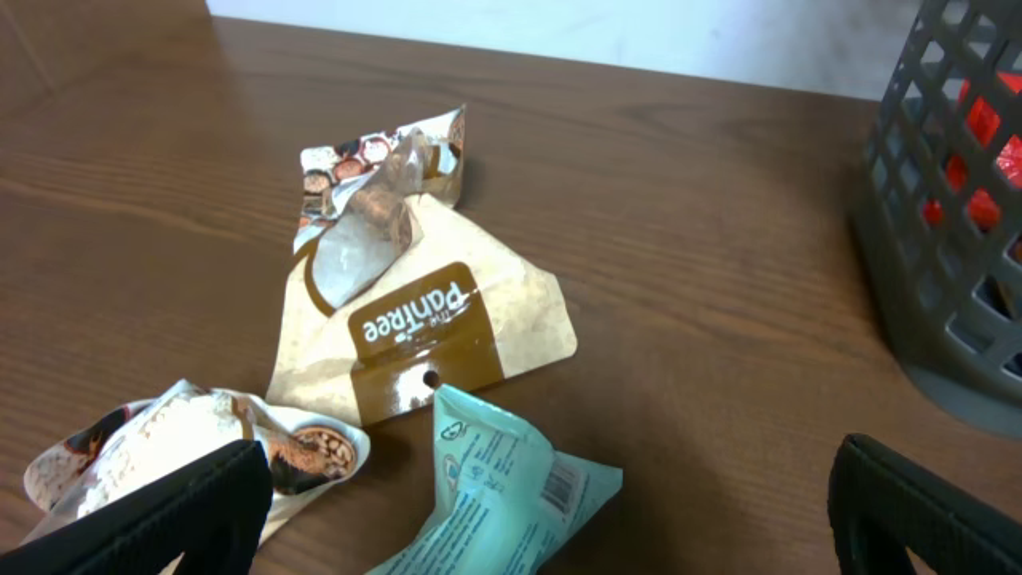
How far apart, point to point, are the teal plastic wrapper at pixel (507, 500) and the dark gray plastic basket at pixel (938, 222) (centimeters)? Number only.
24.1

